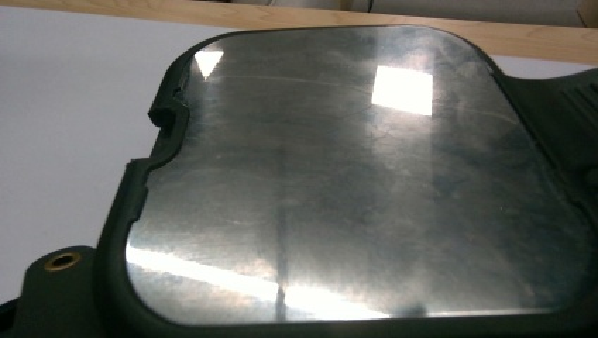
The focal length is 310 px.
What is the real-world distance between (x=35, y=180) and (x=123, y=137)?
0.05m

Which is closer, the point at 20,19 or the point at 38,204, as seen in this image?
the point at 38,204

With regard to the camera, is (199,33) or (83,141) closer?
(83,141)

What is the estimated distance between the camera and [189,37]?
0.25 metres

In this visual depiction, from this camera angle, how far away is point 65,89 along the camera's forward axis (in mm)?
212

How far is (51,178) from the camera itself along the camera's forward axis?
0.541 ft

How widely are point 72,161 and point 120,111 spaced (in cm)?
4.2

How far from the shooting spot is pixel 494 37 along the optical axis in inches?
10.15

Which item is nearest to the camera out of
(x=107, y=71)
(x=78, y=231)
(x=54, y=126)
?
(x=78, y=231)

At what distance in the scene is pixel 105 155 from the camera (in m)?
0.17

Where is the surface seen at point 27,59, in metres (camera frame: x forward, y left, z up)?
(0.238, 0.212, 0.085)

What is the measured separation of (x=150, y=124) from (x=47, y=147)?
60 mm

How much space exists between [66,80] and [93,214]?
0.13 metres

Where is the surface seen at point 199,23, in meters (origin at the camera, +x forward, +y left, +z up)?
(0.300, 0.097, 0.143)

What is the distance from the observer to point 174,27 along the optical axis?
0.26m

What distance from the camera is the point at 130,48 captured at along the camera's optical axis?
0.789 feet

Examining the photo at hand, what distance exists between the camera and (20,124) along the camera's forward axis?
192 mm
